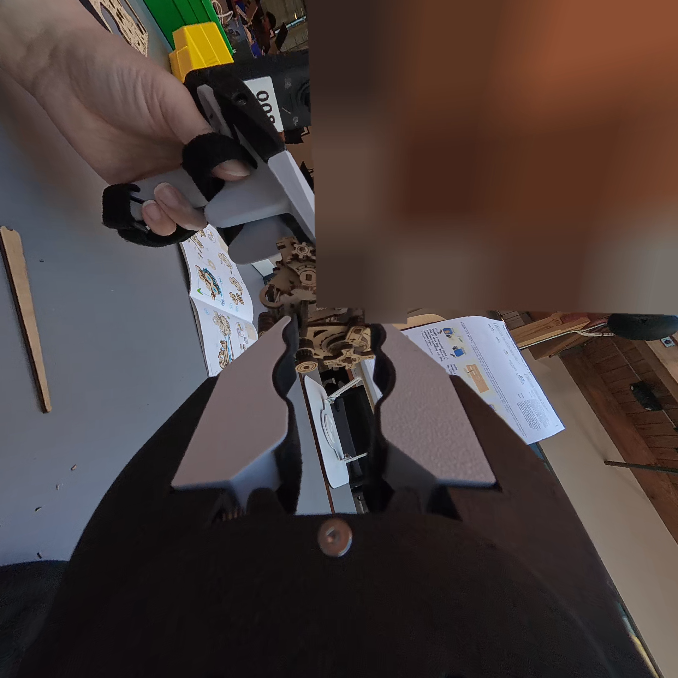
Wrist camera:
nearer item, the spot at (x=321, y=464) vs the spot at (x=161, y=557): The spot at (x=161, y=557).
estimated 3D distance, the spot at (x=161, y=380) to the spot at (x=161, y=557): 210 mm.
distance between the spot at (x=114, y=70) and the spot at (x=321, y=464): 531 mm.
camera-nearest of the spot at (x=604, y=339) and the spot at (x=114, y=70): The spot at (x=114, y=70).
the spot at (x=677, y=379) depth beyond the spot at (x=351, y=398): 786 mm.
